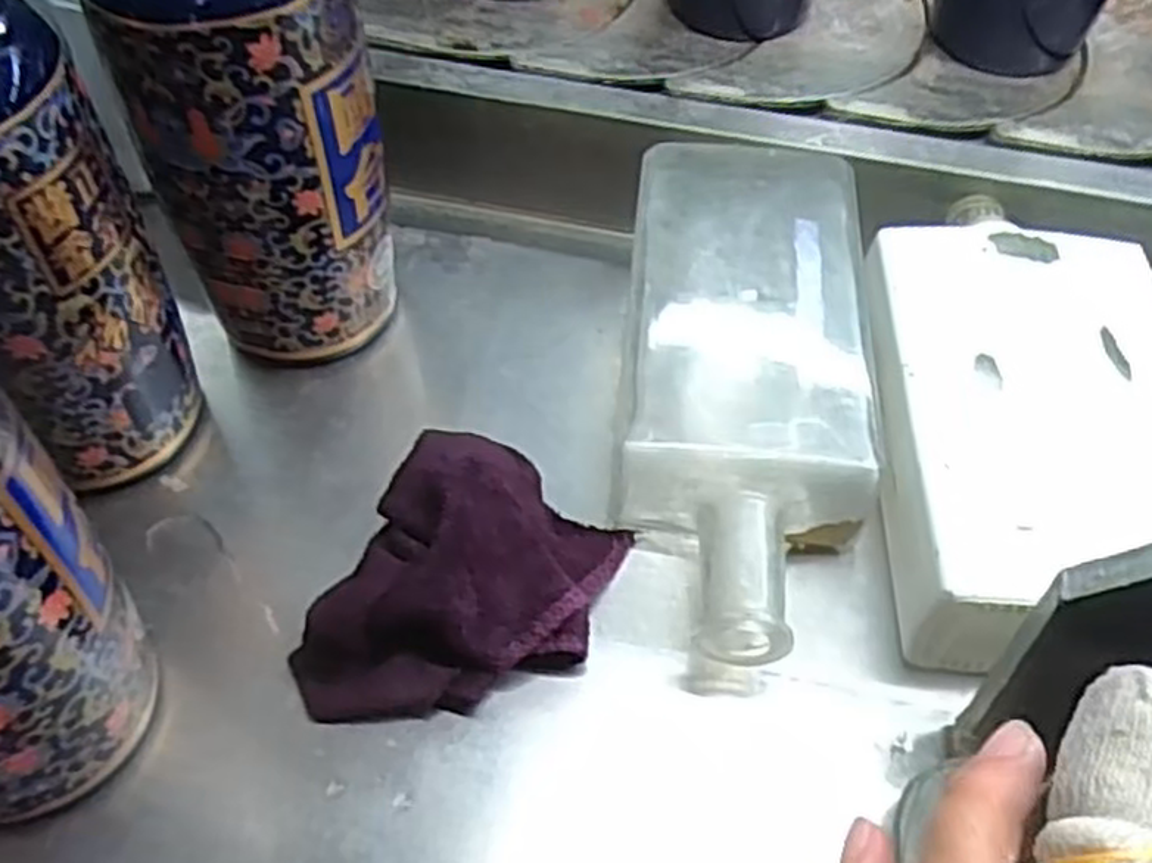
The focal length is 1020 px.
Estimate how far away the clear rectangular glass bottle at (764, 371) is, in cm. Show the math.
Edges: (748, 145), (748, 667)
Real size ≈ 19.5 cm
Apparent size = 667 − 145 = 522 px
Distance = focal length × real size ÷ apparent size = 1020 × 19.5 ÷ 522 = 38.1 cm
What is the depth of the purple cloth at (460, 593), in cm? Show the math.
Edges: (499, 442), (321, 723)
Real size ≈ 10.8 cm
Apparent size = √((499 − 321)² + (723 − 442)²) = 333 px
Distance = focal length × real size ÷ apparent size = 1020 × 10.8 ÷ 333 = 33.1 cm
